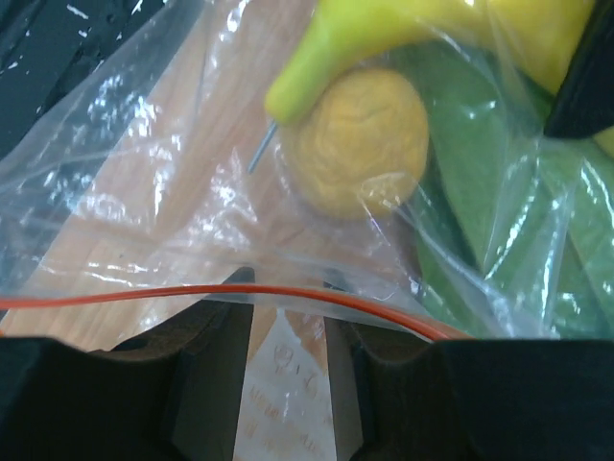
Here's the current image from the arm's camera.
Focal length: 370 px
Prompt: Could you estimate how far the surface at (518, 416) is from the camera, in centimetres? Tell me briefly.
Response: Along the camera's viewing axis, the surface at (518, 416) is 3.0 centimetres out.

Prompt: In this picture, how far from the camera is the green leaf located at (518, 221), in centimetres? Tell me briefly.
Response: The green leaf located at (518, 221) sits 15.7 centimetres from the camera.

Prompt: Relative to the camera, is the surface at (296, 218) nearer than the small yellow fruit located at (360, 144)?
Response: No.

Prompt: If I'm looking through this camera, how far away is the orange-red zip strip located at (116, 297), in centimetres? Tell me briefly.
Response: In camera coordinates, the orange-red zip strip located at (116, 297) has a depth of 16.8 centimetres.

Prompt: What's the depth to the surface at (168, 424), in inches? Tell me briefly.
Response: The range from the camera to the surface at (168, 424) is 2.4 inches.

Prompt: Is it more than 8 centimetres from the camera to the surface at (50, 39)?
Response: Yes.

